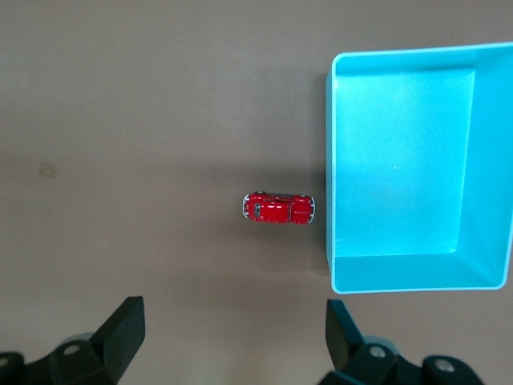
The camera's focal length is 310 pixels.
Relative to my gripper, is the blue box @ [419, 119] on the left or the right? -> Right
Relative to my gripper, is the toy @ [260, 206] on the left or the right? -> Right
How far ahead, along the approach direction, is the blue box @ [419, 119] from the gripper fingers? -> 33 cm
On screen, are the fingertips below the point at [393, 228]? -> Yes
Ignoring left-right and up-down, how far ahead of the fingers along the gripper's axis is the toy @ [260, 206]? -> 32 cm
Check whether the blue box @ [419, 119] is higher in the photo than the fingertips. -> Yes
